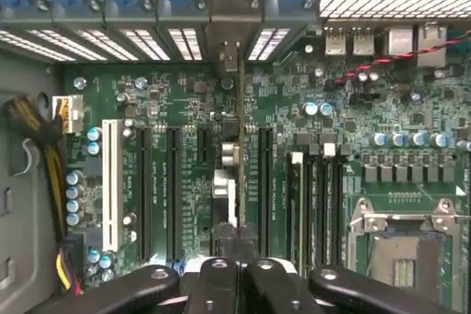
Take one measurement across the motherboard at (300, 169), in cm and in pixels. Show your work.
Real size ≈ 27.3 cm
Opposite edges: (68, 167), (469, 171)
Size in the image = √((469 − 68)² + (171 − 167)²) = 401 px
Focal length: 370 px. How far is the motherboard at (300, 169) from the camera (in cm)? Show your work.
Depth = focal length × real size ÷ size in the image = 370 × 27.3 ÷ 401 = 25.2 cm
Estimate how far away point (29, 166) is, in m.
0.206
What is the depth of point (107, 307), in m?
0.085
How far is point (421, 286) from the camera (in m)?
0.248
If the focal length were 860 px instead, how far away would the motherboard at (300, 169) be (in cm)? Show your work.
Depth = focal length × real size ÷ size in the image = 860 × 27.3 ÷ 401 = 58.5 cm
